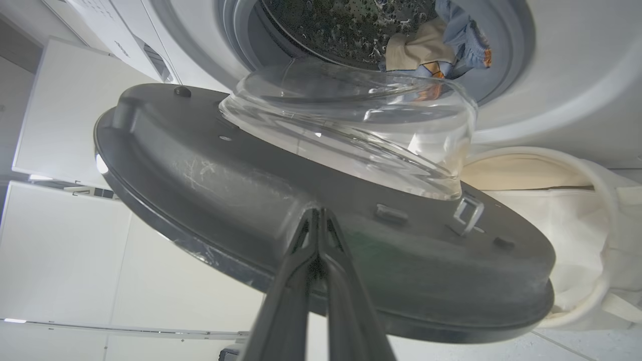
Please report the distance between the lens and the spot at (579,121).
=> 21.6 cm
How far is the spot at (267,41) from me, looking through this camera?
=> 33.6 cm
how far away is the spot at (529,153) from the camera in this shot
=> 30.8 cm
